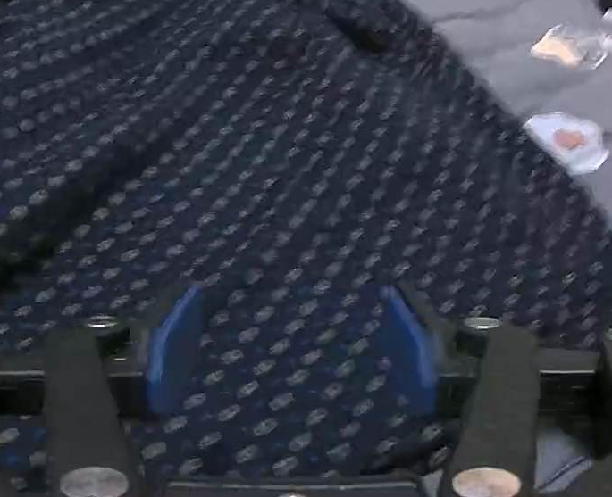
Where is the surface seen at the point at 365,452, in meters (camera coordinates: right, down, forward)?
(0.021, 0.072, 0.227)

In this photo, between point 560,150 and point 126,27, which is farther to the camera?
point 560,150

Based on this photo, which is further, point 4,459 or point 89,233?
point 89,233

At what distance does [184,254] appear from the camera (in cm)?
27.1

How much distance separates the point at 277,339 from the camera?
9.93 inches

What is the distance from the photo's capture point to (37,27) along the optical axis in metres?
0.328

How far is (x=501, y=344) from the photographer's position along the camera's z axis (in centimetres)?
10.4

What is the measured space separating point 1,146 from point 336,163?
0.522 feet

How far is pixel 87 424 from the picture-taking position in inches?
2.93

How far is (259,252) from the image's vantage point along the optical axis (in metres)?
0.281

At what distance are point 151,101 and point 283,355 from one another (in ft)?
0.519

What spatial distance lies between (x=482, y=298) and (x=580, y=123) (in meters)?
0.236

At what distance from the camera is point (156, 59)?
357mm

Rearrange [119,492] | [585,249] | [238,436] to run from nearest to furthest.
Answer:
[119,492] → [238,436] → [585,249]

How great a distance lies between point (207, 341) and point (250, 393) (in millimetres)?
26

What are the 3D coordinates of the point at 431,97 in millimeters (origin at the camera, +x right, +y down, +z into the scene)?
(77, -90, 393)

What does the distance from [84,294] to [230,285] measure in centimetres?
5.8

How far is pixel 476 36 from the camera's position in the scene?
0.528m

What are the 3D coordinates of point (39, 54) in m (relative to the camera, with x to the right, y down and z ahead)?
(-0.137, -0.096, 0.315)

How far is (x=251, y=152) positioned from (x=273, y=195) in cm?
3.1

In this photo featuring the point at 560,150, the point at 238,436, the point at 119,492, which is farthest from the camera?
the point at 560,150

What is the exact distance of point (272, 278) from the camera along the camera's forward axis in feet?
0.896
